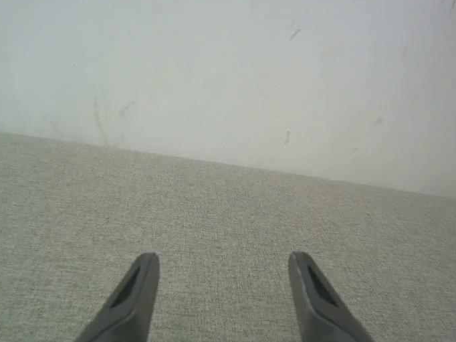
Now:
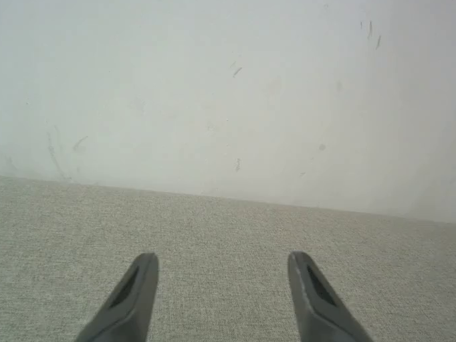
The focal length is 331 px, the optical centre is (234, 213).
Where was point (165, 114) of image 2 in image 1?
[214, 80]
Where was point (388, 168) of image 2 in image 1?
[449, 147]
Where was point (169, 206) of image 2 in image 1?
[222, 174]
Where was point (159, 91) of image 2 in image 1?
[209, 54]
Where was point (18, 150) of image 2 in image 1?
[64, 114]
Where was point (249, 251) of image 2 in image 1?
[312, 225]
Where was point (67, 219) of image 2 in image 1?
[120, 182]
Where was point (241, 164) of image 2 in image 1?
[290, 136]
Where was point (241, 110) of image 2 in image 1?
[295, 76]
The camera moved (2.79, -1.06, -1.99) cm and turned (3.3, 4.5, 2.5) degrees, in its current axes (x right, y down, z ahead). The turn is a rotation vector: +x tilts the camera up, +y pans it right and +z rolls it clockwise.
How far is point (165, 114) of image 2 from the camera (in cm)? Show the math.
In image 1: (214, 80)
Lens distortion: small
Without the rotation = (214, 80) rotated by (-3.3, -4.5, -2.5) degrees = (183, 102)
Shift in x = 183 - 165 = 18 px
Pixels from centre = 183 - 234 = -51 px
Depth = (focal length * move right - pixels from centre * move ahead) / shift = (331 * 2.79 - (-51) * (-1.99)) / 18 = (923.49 - 101.49) / 18 = 822 / 18 = 45.7 cm
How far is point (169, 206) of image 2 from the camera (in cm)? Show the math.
In image 1: (222, 174)
Lens distortion: small
Without the rotation = (222, 174) rotated by (-3.3, -4.5, -2.5) degrees = (195, 194)
Shift in x = 195 - 169 = 26 px
Pixels from centre = 195 - 234 = -39 px
Depth = (focal length * move right - pixels from centre * move ahead) / shift = (331 * 2.79 - (-39) * (-1.99)) / 26 = (923.49 - 77.61) / 26 = 845.88 / 26 = 32.5 cm
